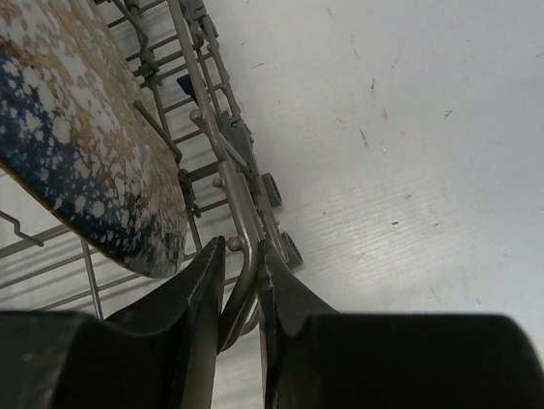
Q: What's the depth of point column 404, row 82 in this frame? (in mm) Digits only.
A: 298
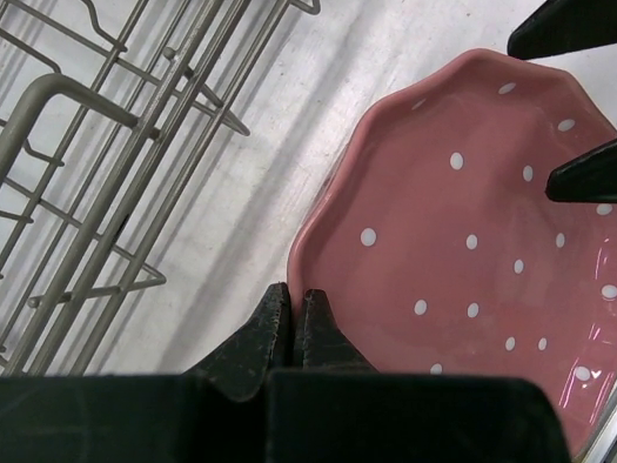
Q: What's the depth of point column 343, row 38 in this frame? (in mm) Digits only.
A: 325
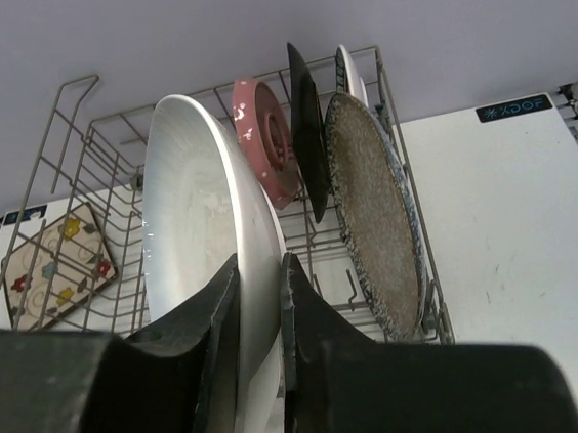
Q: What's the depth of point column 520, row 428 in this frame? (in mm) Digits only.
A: 30
